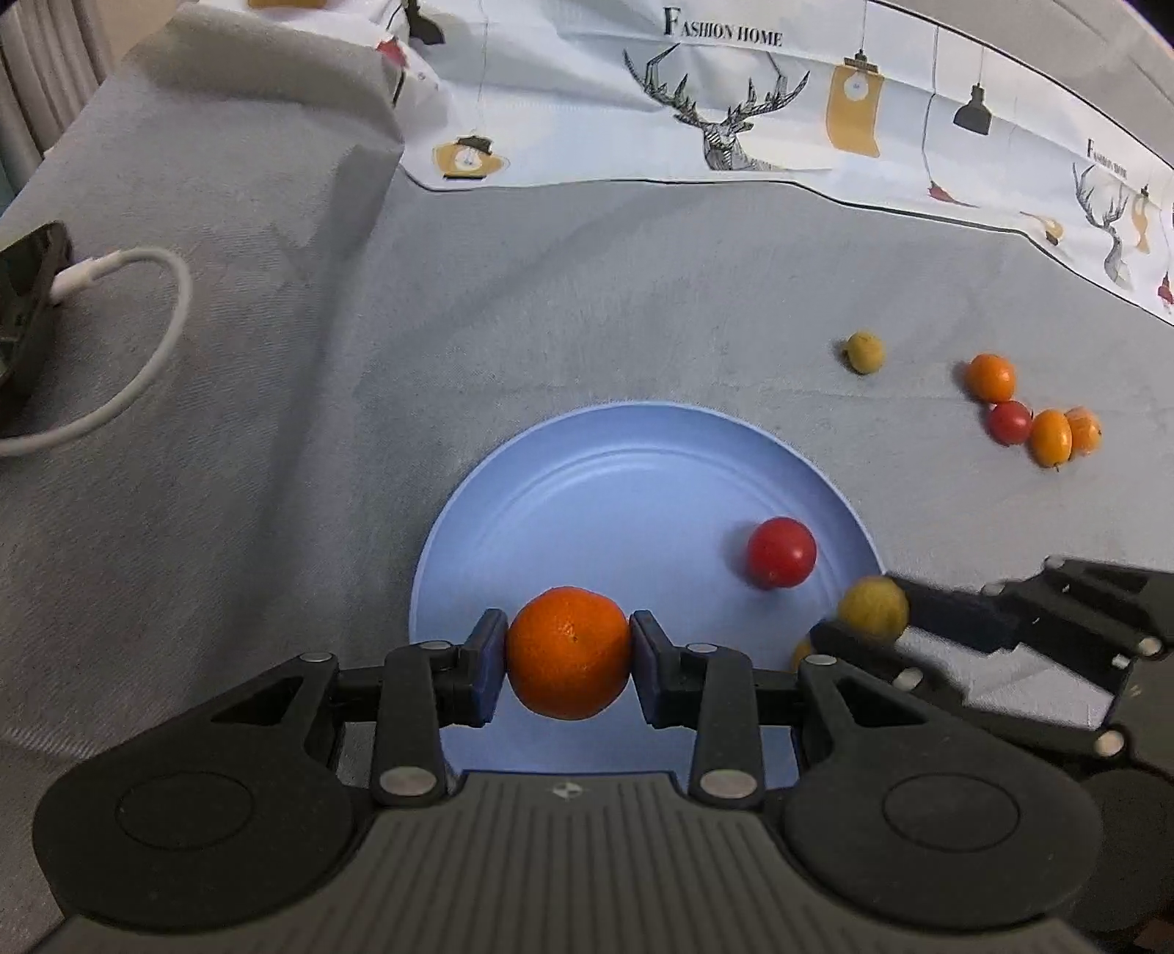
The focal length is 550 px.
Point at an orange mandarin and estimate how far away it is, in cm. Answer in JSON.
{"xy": [569, 652], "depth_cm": 12.5}
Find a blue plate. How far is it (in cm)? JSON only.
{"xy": [588, 470], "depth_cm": 23.9}
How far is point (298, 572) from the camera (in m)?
0.21
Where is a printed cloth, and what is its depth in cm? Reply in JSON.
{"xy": [734, 89], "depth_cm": 40.4}
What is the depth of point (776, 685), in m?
0.09
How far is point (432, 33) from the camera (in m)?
0.33
